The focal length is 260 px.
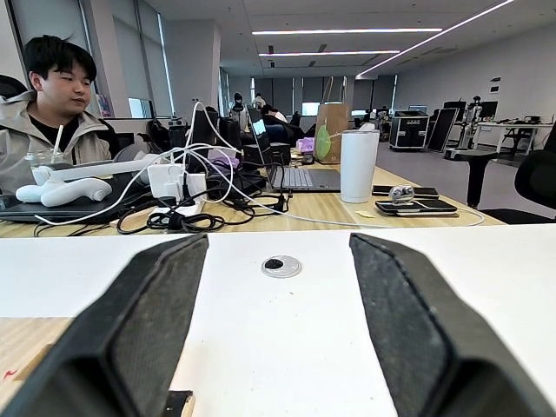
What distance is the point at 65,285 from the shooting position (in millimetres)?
342

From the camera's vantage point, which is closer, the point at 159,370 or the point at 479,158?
the point at 159,370

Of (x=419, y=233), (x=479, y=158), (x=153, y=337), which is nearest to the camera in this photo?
(x=153, y=337)

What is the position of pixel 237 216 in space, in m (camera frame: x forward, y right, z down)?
(0.589, -0.089, -0.018)

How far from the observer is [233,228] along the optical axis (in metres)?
0.531

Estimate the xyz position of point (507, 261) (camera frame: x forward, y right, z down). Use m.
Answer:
(0.371, 0.325, 0.052)

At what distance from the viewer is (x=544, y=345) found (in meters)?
0.234

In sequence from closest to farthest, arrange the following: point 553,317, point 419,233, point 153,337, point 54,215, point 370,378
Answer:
point 153,337 → point 370,378 → point 553,317 → point 419,233 → point 54,215

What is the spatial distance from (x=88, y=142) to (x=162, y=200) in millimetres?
652

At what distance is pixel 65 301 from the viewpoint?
0.310 metres

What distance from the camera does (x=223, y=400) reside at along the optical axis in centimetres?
19.8

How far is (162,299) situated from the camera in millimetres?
68

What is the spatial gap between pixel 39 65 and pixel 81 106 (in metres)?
0.149

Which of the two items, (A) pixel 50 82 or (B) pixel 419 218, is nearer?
(B) pixel 419 218

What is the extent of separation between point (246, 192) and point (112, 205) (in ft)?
1.072

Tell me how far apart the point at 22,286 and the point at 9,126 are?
0.815m

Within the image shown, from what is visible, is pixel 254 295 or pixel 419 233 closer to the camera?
pixel 254 295

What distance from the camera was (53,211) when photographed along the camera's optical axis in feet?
1.841

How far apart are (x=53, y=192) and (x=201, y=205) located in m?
0.315

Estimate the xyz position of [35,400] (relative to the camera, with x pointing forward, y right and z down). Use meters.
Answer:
(0.043, -0.040, 0.029)

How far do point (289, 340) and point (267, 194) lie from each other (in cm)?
55.1

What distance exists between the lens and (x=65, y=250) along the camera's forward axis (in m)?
0.433

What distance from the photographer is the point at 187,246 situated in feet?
0.274
